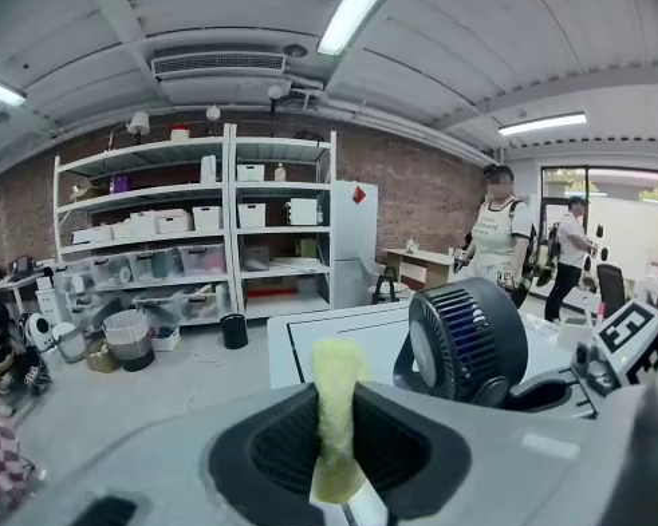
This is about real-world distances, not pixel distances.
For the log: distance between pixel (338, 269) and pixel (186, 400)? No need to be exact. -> 1.8 m
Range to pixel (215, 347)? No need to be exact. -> 1.6 m
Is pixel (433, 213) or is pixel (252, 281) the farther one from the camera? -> Pixel (433, 213)
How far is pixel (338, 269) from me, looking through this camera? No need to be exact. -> 2.2 m
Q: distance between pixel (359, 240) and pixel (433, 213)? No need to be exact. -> 2.0 m
